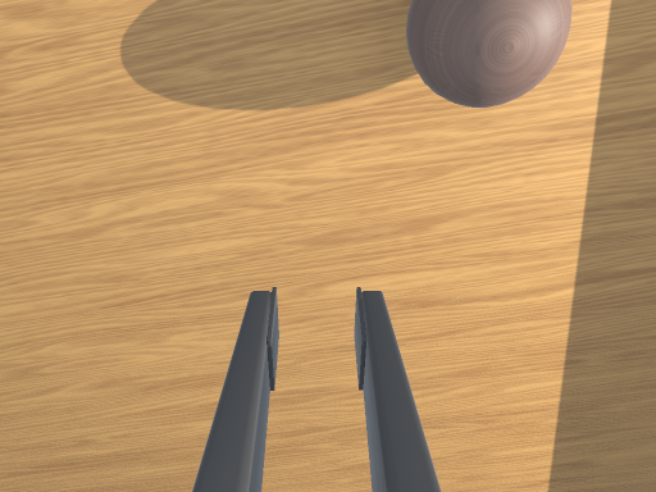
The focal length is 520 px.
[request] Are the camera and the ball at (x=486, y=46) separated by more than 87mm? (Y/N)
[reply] Y
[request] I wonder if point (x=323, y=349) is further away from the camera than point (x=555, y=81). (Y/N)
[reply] Y
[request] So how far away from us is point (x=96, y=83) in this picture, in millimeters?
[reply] 265
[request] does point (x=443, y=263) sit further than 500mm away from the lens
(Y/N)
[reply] N
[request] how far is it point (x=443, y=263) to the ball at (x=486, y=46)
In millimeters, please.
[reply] 167
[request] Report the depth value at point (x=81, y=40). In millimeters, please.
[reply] 253
